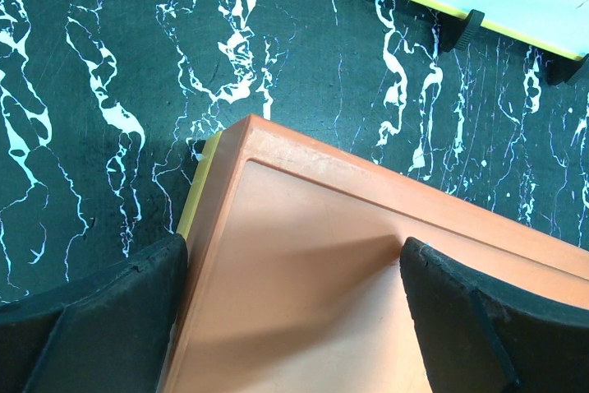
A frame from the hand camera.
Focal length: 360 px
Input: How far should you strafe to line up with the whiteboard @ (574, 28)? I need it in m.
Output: 0.25 m to the right
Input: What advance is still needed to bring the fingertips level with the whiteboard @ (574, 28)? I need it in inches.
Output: Approximately 9 in
